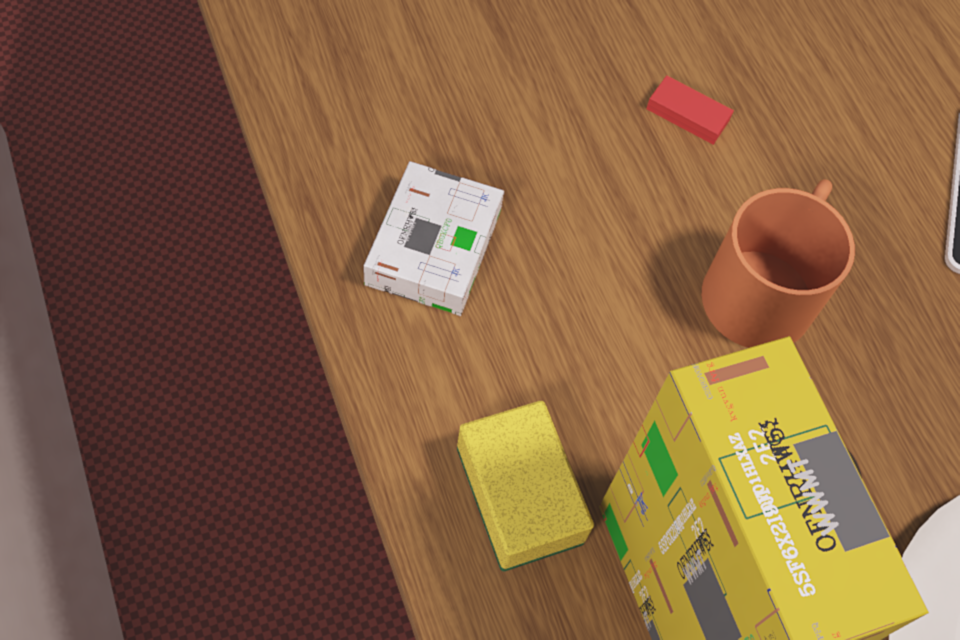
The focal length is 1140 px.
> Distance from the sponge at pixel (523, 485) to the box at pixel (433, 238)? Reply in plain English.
The box at pixel (433, 238) and the sponge at pixel (523, 485) are 18.4 centimetres apart.
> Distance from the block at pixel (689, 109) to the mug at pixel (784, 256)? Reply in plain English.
The mug at pixel (784, 256) and the block at pixel (689, 109) are 13.4 centimetres apart.
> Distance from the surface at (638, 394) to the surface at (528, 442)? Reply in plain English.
The surface at (528, 442) and the surface at (638, 394) are 10.1 centimetres apart.
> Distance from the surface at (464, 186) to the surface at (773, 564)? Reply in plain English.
The surface at (773, 564) and the surface at (464, 186) are 37.7 centimetres apart.
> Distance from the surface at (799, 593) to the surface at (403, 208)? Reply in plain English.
The surface at (403, 208) and the surface at (799, 593) are 39.1 centimetres apart.
